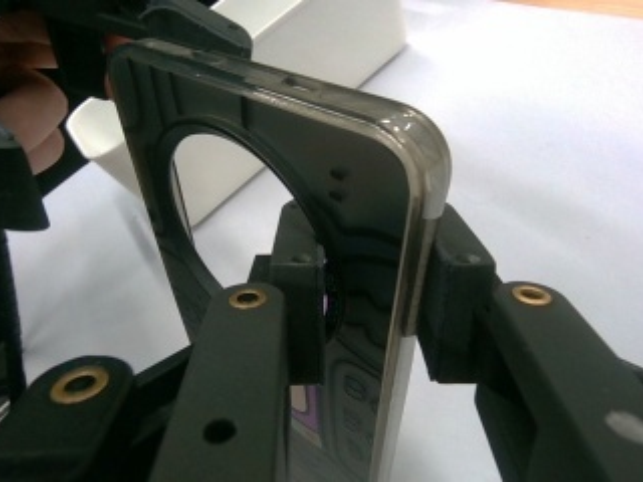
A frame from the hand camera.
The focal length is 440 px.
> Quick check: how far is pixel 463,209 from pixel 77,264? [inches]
13in
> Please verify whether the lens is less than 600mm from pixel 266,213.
Yes
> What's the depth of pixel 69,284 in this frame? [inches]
15in
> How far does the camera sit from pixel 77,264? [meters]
0.39m
